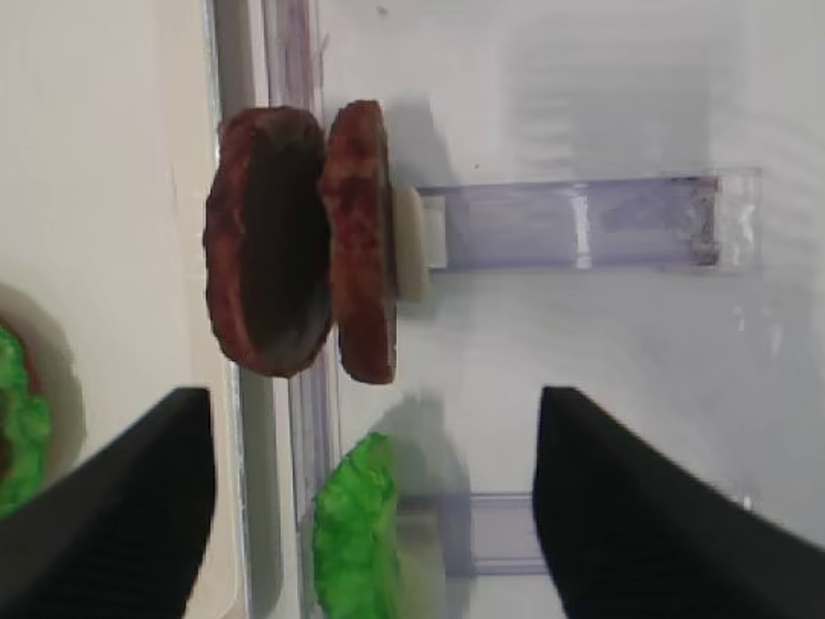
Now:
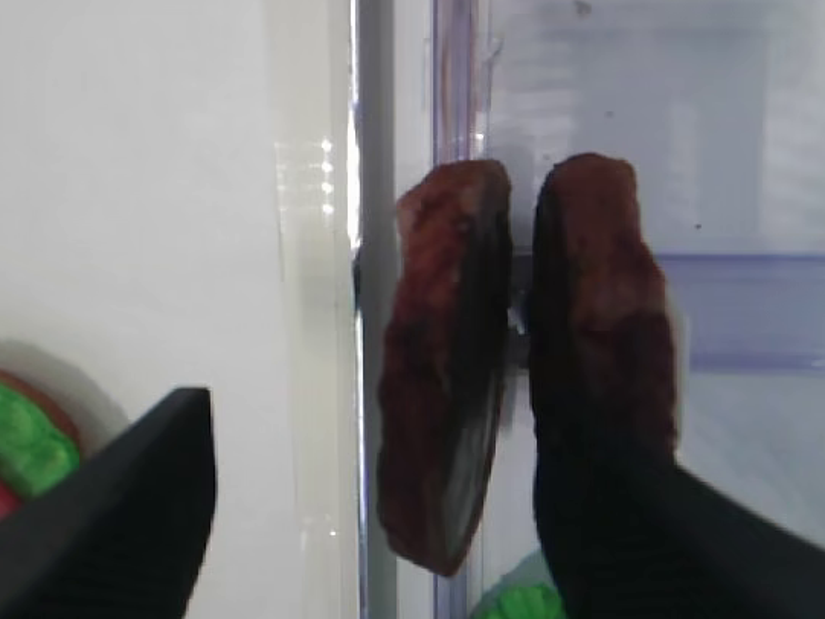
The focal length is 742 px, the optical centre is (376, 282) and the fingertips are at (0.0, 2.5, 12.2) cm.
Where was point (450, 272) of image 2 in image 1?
[243, 159]
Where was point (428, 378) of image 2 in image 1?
[231, 225]
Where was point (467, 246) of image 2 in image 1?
[257, 145]
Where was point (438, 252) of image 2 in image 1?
[236, 148]
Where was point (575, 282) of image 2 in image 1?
[325, 167]
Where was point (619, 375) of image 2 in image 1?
[343, 214]
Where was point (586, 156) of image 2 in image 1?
[356, 101]
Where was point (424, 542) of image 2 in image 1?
[237, 338]
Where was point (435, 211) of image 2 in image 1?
[238, 126]
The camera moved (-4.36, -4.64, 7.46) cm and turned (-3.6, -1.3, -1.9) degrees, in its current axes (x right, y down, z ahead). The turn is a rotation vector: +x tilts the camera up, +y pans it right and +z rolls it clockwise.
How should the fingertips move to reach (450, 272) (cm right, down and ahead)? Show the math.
Match in image 1: (243, 159)
Lens distortion: small
With the camera's turn undone = (243, 159) rotated by (3.6, 1.3, 1.9) degrees = (264, 107)
Shift in x = 264 - 450 = -186 px
Pixels from centre = 264 - 376 = -112 px
Depth = (focal length * move right - pixels from centre * move ahead) / shift = (742 * (-4.36) - (-112) * 7.46) / (-186) = (-3235.12 - (-835.52)) / (-186) = -2399.6 / (-186) = 12.9 cm
Right of the camera = (x - centre x) * depth / focal length = (450 - 376) * 12.9 / 742 = 1.3 cm
Down from the camera = (y - centre y) * depth / focal length = (272 - 282) * 12.9 / 742 = -0.2 cm
Offset = (right, down, depth) - fingertips = (1.3, -0.2, 12.9) - (0.0, 2.5, 12.2) = (1.3, -2.7, 0.7) cm
Between the fingers? no
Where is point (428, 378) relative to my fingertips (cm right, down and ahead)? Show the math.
Match in image 1: (231, 225)
Lens distortion: small
With the camera's turn undone = (231, 225) rotated by (3.6, 1.3, 1.9) degrees = (250, 174)
Shift in y = 174 - 378 = -204 px
Pixels from centre = 174 - 282 = -108 px
Depth = (focal length * move down - pixels from centre * move ahead) / shift = (742 * (-4.64) - (-108) * 7.46) / (-204) = (-3442.88 - (-805.68)) / (-204) = -2637.2 / (-204) = 12.9 cm
Right of the camera = (x - centre x) * depth / focal length = (428 - 376) * 12.9 / 742 = 0.9 cm
Down from the camera = (y - centre y) * depth / focal length = (378 - 282) * 12.9 / 742 = 1.7 cm
Offset = (right, down, depth) - fingertips = (0.9, 1.7, 12.9) - (0.0, 2.5, 12.2) = (0.9, -0.8, 0.7) cm
Between the fingers? maybe
